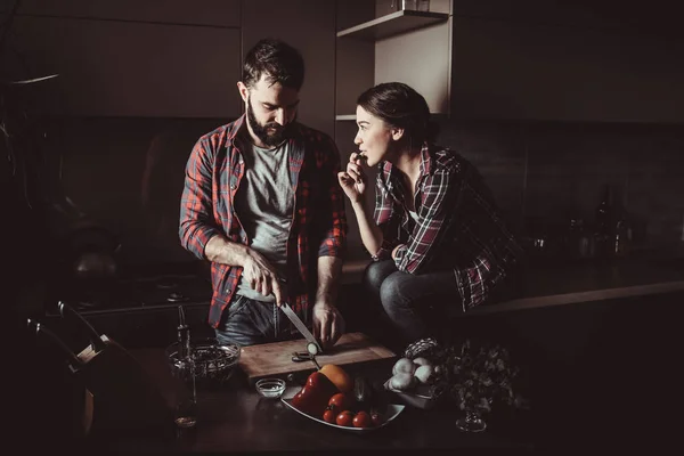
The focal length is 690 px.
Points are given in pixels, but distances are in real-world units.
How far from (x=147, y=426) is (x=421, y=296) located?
1.27 m

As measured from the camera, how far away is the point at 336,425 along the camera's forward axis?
58.7 inches

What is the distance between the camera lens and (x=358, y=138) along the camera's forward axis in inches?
101

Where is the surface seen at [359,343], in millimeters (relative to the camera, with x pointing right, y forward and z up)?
(52, 2021, -338)

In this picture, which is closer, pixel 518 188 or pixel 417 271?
pixel 417 271

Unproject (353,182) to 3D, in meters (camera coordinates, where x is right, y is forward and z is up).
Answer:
(0.04, 2.36, 0.15)

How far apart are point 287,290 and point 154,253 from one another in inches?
42.9

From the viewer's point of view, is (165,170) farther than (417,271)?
Yes

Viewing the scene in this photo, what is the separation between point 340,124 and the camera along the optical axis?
3.25 metres

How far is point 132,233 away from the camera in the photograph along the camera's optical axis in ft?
10.2

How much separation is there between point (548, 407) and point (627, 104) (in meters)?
1.45

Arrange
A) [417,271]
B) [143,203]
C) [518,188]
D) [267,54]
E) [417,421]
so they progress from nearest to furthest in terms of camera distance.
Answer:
[417,421] < [267,54] < [417,271] < [143,203] < [518,188]

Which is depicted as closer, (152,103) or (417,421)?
(417,421)

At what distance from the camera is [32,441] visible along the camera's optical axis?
2.00 metres

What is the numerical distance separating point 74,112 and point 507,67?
1.76 m

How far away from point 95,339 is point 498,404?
89 centimetres

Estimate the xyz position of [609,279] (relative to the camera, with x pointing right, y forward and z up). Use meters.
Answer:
(1.23, 3.18, -0.24)

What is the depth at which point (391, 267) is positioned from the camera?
270cm

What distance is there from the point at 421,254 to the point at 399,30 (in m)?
1.10

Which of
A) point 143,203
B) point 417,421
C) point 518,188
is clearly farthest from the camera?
point 518,188

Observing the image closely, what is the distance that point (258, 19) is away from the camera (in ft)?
9.72

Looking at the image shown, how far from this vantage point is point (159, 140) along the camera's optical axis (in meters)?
3.09

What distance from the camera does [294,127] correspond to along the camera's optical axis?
91.0 inches
